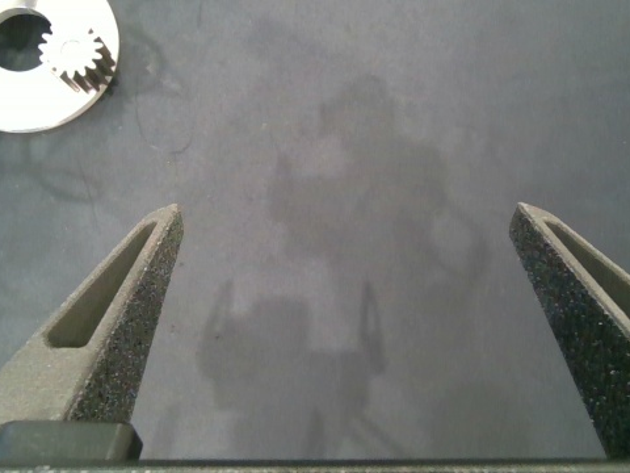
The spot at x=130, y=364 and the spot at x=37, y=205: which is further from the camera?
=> The spot at x=37, y=205
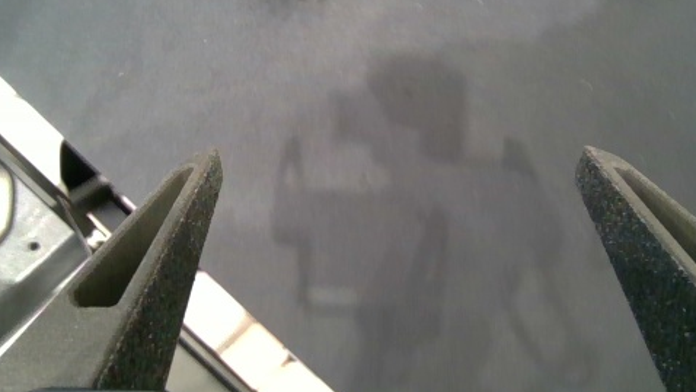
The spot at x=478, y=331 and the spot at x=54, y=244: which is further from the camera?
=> The spot at x=54, y=244
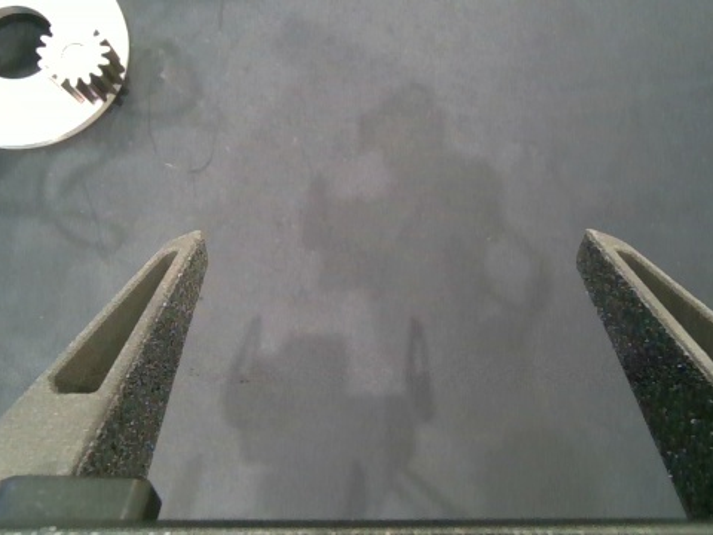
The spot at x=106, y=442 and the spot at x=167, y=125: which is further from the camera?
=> The spot at x=167, y=125
